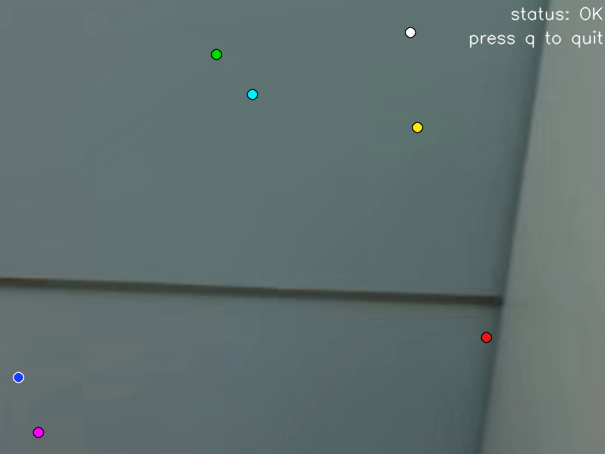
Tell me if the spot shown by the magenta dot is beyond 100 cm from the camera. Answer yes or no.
no
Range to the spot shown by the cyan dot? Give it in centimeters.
49.2
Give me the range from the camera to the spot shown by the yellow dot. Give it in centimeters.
50.2
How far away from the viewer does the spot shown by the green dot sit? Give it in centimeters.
48.7
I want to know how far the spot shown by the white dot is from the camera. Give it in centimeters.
49.4
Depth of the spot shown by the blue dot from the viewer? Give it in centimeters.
50.6
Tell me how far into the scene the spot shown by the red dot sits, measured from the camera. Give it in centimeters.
52.5
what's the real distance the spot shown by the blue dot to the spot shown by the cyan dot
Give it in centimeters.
13.5
